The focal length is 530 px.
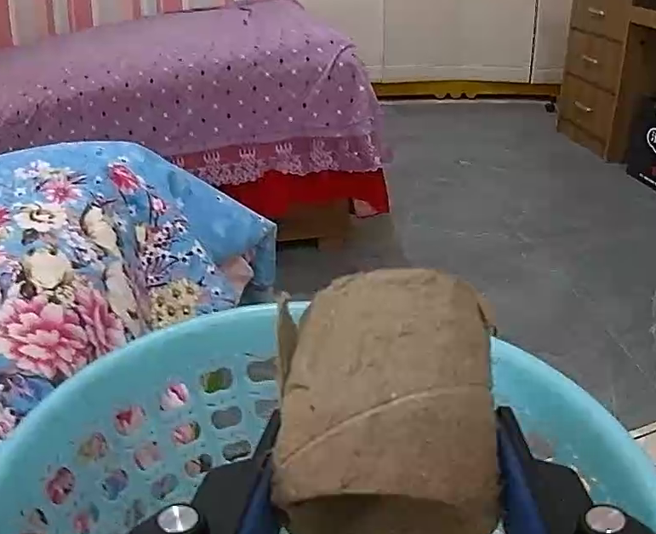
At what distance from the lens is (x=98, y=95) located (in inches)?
36.41

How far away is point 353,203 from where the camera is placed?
3.720 ft

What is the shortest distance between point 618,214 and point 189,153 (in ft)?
3.939

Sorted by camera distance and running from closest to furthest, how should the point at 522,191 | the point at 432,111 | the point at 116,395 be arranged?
1. the point at 116,395
2. the point at 522,191
3. the point at 432,111

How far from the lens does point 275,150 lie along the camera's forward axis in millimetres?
1034

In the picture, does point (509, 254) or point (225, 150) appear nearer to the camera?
point (225, 150)

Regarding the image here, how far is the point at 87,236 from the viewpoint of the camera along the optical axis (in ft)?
1.107

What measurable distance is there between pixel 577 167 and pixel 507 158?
26.0 cm

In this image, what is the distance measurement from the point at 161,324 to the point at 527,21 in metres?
2.542

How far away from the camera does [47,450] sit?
0.180 meters

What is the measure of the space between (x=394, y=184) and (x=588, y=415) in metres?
1.444

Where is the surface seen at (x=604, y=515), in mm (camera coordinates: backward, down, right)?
(-67, 39, 42)

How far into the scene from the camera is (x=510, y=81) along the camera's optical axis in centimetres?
243.4

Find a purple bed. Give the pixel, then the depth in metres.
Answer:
[90, 91], 0.924 metres

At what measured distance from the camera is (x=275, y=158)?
1.042 metres

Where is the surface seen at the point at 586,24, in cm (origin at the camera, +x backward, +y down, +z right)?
(-170.6, -96.2, 97.8)

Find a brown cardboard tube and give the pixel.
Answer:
(388, 406)

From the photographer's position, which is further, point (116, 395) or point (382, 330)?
point (116, 395)

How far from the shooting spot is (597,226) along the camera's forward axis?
1.320 m
